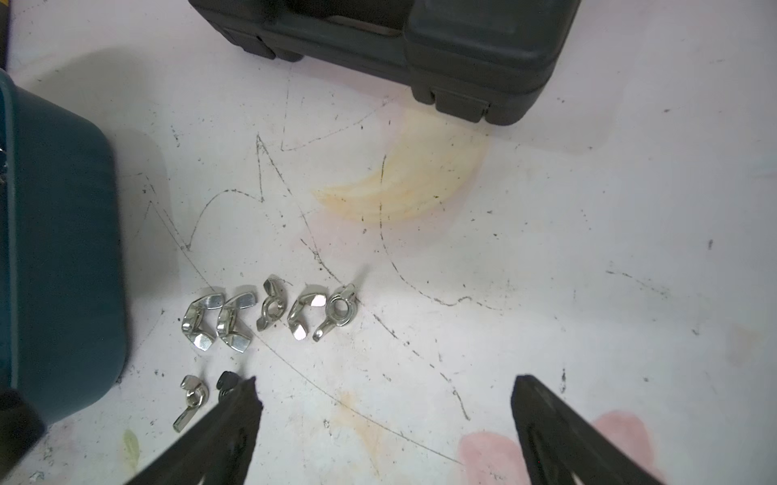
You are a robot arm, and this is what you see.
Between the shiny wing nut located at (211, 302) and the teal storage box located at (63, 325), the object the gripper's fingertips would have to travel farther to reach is the teal storage box.
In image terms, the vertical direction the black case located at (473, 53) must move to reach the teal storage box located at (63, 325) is down.
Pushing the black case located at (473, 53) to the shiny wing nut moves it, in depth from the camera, farther
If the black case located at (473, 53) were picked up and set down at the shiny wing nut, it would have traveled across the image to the left.
